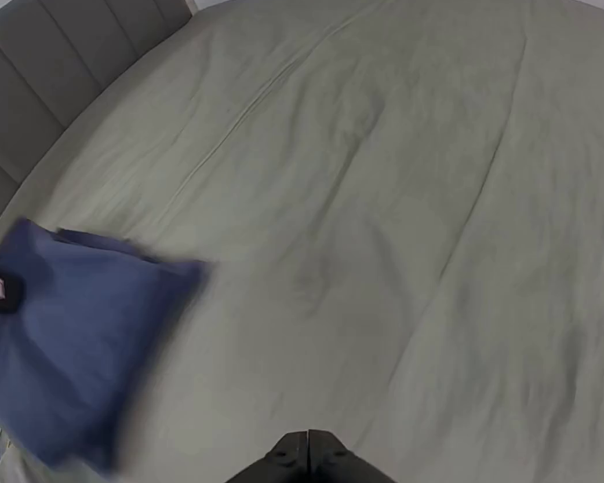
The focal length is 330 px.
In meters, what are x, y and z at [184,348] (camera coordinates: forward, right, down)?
(0.215, -0.084, 0.074)

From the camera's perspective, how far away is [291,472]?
0.219 ft

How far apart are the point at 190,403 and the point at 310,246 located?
136 mm

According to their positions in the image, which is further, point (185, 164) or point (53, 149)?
point (53, 149)

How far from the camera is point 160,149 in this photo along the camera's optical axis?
37.5cm

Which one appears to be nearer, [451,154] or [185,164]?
[451,154]

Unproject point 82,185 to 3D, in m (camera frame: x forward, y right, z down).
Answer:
(0.398, -0.305, -0.091)

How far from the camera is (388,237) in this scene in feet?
0.731

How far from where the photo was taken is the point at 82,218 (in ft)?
1.139

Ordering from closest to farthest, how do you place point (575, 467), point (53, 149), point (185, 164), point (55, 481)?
1. point (575, 467)
2. point (55, 481)
3. point (185, 164)
4. point (53, 149)

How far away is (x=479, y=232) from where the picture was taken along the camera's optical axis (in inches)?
8.16

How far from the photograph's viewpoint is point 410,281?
0.200 m

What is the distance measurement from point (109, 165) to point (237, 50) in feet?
0.954

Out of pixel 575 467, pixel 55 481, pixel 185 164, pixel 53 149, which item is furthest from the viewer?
pixel 53 149

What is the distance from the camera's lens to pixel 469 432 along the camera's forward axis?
0.460 ft

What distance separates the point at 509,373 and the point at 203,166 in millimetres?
315

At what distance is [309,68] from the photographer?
39.5 cm

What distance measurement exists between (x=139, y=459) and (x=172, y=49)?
0.814 meters

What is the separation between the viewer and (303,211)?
0.834 feet

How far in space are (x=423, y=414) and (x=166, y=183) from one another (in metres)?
0.312

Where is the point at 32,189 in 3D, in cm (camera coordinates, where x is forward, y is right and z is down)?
(48.0, -49.5, -12.0)

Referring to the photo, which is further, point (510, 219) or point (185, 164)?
point (185, 164)

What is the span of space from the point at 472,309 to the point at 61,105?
85.7 cm
